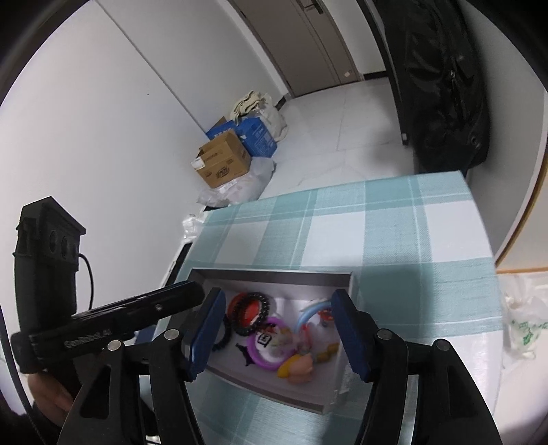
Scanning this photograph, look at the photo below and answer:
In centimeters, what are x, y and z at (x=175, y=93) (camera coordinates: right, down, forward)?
(-64.1, -88.9, 96.7)

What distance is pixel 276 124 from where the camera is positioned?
1420 mm

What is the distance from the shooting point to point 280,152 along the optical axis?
1350 mm

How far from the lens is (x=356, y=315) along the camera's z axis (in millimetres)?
88

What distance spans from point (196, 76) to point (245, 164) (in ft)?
2.73

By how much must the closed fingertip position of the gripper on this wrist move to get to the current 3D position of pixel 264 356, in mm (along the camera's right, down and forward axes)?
(-15, 81, 55)

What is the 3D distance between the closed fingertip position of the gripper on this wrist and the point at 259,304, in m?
0.10

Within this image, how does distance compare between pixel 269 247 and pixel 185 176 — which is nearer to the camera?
pixel 269 247

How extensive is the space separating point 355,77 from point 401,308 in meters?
2.40

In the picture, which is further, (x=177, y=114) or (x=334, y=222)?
(x=177, y=114)

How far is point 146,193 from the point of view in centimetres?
89.8

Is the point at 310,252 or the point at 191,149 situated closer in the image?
the point at 310,252

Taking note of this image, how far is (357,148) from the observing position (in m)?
1.00

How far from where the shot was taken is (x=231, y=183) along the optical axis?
111.4cm

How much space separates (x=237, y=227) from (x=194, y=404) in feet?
0.90

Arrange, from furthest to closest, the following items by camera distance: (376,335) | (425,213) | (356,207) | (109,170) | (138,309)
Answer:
1. (109,170)
2. (356,207)
3. (425,213)
4. (138,309)
5. (376,335)

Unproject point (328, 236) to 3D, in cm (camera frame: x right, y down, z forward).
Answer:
(5.9, -0.1, 24.4)

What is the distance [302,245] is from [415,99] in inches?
12.99

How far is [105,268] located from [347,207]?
1.01 metres

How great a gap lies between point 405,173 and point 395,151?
7.13 inches

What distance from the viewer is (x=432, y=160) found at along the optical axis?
322 millimetres

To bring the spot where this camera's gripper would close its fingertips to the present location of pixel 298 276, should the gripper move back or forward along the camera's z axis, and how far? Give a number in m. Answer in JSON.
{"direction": "forward", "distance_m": 0.035}

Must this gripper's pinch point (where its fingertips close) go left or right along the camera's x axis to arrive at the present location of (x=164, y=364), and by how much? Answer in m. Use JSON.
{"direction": "left", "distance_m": 0.041}

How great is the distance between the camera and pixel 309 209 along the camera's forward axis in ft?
0.94

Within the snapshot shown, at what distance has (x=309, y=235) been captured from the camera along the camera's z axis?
260mm

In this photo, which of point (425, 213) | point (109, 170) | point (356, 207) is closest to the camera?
point (425, 213)

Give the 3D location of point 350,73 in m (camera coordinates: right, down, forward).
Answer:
(0.751, -1.719, 1.633)
